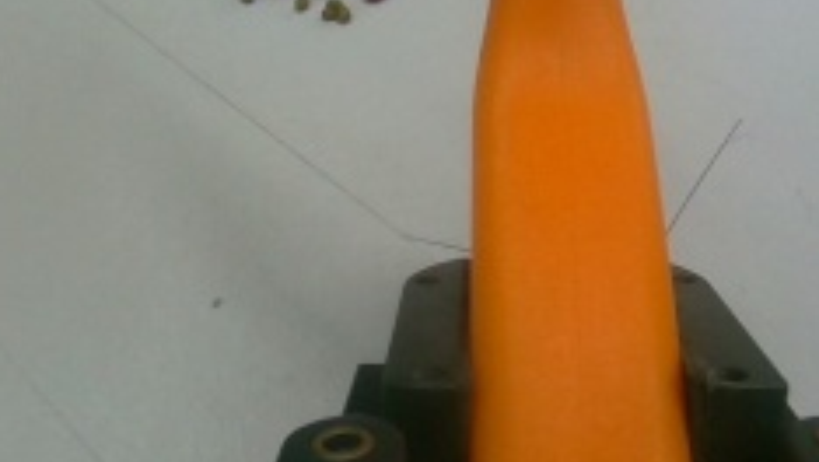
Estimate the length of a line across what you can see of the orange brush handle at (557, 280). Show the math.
Physical size ≈ 2.3 cm
Edge pixels: (474, 283), (670, 277)
Size in pixels = √((670 − 474)² + (283 − 277)²) = 196 px
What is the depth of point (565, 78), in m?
0.108
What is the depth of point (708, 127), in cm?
23.1
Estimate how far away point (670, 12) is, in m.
0.259
